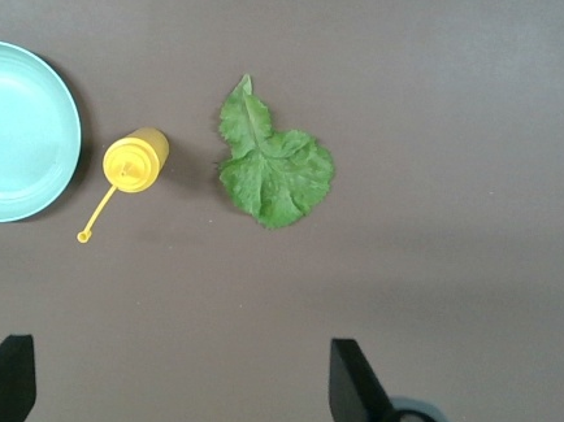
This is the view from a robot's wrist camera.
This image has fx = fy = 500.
How far ahead of the fingertips, along the gripper's axis, is the yellow squeeze bottle?
Roughly 26.1 cm
fingertips—the leaf distance?
Roughly 40.6 cm
To get the tool pointing straight at the yellow squeeze bottle, which way do I go and by how much?
5.8 cm to the left, 3.7 cm up
